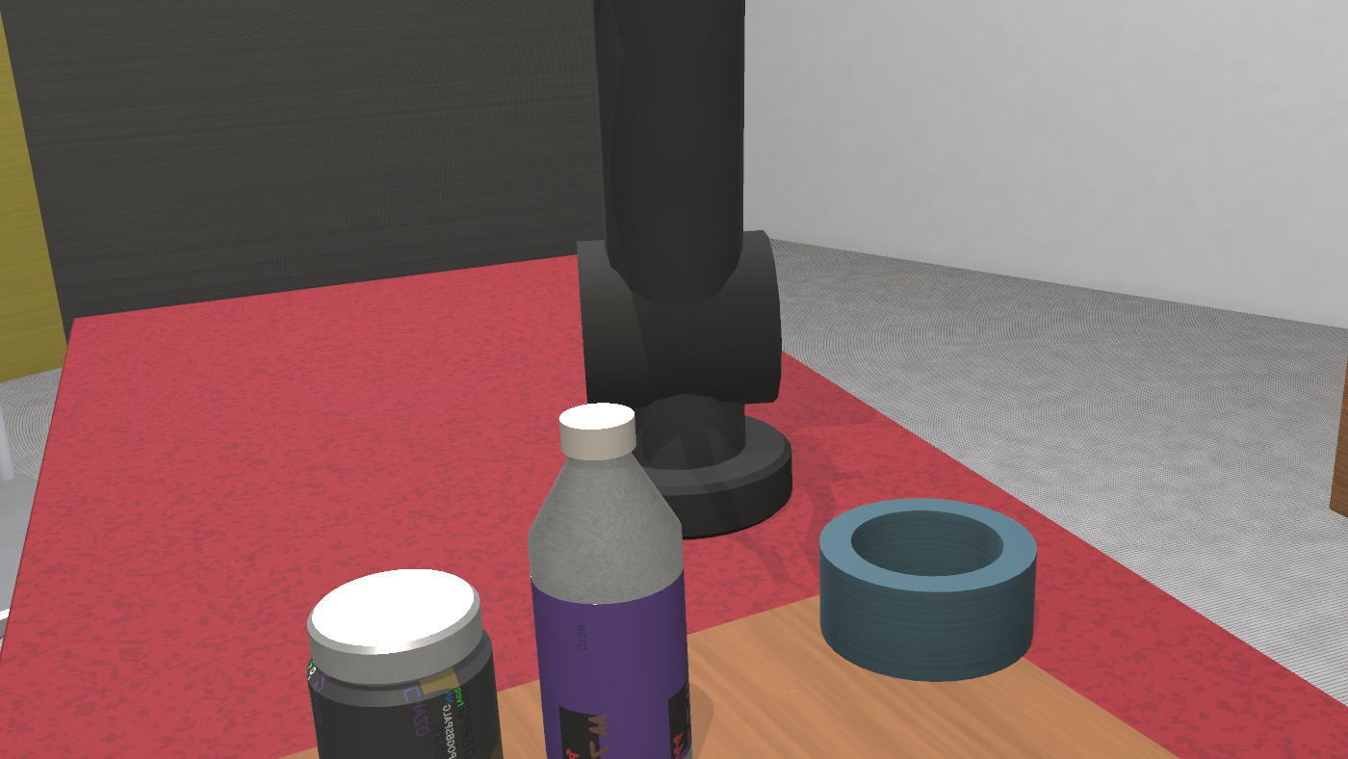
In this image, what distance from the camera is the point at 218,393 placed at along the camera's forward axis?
1104 mm

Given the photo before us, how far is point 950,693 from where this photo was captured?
627 mm

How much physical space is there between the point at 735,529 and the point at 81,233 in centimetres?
86.0

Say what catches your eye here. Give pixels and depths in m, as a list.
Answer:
- bottle (609,600): 0.519 m

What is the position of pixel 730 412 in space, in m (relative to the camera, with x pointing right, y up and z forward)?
(0.035, -0.020, 0.816)

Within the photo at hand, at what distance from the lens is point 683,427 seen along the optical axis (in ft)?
2.635

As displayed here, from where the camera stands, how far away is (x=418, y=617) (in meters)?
0.447

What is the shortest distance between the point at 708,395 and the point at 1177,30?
339.0 cm

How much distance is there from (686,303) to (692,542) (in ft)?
0.471

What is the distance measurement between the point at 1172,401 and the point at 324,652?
3.009 m

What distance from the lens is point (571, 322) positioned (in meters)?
1.260

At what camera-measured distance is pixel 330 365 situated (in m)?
1.164

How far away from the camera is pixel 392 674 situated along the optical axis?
0.432m

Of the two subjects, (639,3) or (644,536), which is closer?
(644,536)

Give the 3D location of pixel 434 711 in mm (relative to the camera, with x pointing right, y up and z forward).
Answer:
(-79, -109, 438)

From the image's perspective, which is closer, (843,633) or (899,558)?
(843,633)

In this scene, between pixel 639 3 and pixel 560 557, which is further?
pixel 639 3

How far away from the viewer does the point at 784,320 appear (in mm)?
3943
